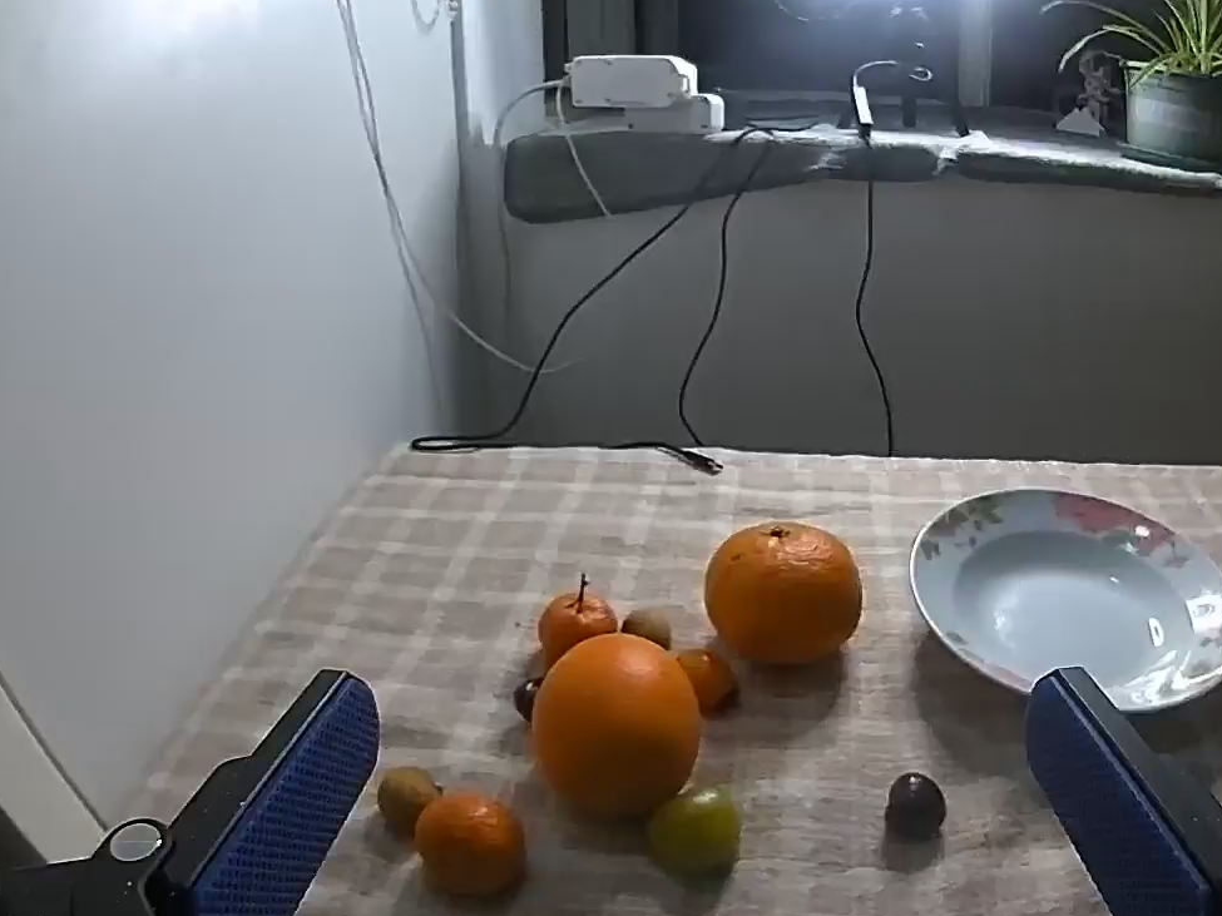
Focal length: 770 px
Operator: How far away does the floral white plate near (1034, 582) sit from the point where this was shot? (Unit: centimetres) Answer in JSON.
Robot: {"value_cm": 39.2}
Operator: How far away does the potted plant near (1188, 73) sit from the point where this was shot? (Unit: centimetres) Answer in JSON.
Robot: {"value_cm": 64.0}
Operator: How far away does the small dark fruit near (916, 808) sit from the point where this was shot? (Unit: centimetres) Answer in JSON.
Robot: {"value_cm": 26.1}
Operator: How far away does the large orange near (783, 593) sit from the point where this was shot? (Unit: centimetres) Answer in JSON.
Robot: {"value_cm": 33.1}
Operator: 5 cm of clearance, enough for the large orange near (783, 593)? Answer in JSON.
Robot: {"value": false}
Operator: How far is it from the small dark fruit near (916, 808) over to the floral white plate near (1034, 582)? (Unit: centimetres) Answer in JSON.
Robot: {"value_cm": 17.7}
